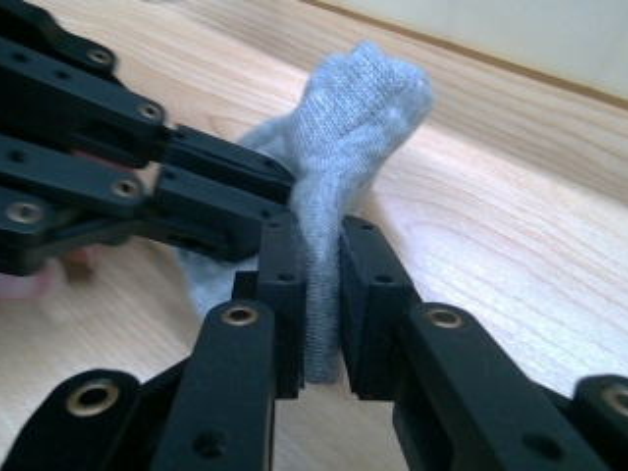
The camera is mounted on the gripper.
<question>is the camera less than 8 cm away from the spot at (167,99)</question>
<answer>No</answer>
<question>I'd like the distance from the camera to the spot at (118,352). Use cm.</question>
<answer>About 13 cm</answer>
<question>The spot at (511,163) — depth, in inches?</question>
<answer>About 6 in</answer>
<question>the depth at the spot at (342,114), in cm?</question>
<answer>About 9 cm</answer>
